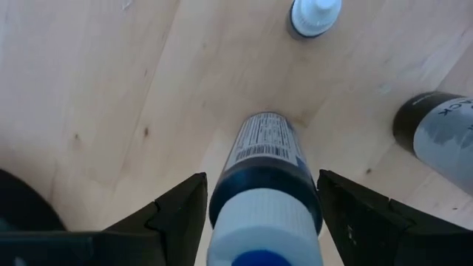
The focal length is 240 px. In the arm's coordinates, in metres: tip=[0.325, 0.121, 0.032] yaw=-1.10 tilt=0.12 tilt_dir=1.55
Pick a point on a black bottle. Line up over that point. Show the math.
Black bottle: at (437, 140)
Spot straight below the gripper: (262, 145)
Error right in the image ≈ 0.072 m
Error up in the image ≈ 0.020 m
Image right, in the arm's axes = (cos(yaw), sin(yaw)) = (cos(-1.10), sin(-1.10)) = (0.454, -0.891)
Image up, in the arm's axes = (-sin(yaw), cos(yaw)) = (0.891, 0.454)
Move = error right * image right + error up * image up = 0.072 * (0.454, -0.891) + 0.020 * (0.891, 0.454) = (0.051, -0.055) m
Goal = tip + move = (0.325, 0.121) + (0.051, -0.055) = (0.376, 0.066) m
Length of the move = sqrt(0.051^2 + (-0.055)^2) = 0.075 m
Lined up to begin with (within 0.02 m)? 0.075 >= 0.02, so no
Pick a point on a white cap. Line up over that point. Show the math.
White cap: at (264, 220)
Spot straight below the gripper: (262, 145)
Error right in the image ≈ 0.002 m
Error up in the image ≈ 0.013 m (measured in the arm's xy plane; from this camera angle, the point appears below the landing spot)
Image right, in the arm's axes = (cos(yaw), sin(yaw)) = (cos(-1.10), sin(-1.10)) = (0.454, -0.891)
Image up, in the arm's axes = (-sin(yaw), cos(yaw)) = (0.891, 0.454)
Move = error right * image right + error up * image up = 0.002 * (0.454, -0.891) + 0.013 * (0.891, 0.454) = (0.012, 0.004) m
Goal = tip + move = (0.325, 0.121) + (0.012, 0.004) = (0.337, 0.125) m
Length of the move = sqrt(0.012^2 + 0.004^2) = 0.013 m
Lined up to begin with (within 0.02 m)? 0.013 < 0.02, so yes
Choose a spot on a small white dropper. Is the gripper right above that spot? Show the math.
Small white dropper: at (315, 16)
Spot straight below the gripper: (262, 145)
Error right in the image ≈ 0.019 m
Error up in the image ≈ 0.066 m
Image right, in the arm's axes = (cos(yaw), sin(yaw)) = (cos(-1.10), sin(-1.10)) = (0.454, -0.891)
Image up, in the arm's axes = (-sin(yaw), cos(yaw)) = (0.891, 0.454)
Move = error right * image right + error up * image up = 0.019 * (0.454, -0.891) + 0.066 * (0.891, 0.454) = (0.067, 0.013) m
Goal = tip + move = (0.325, 0.121) + (0.067, 0.013) = (0.392, 0.134) m
Length of the move = sqrt(0.067^2 + 0.013^2) = 0.068 m
Lined up (within 0.02 m)? 0.068 >= 0.02, so no
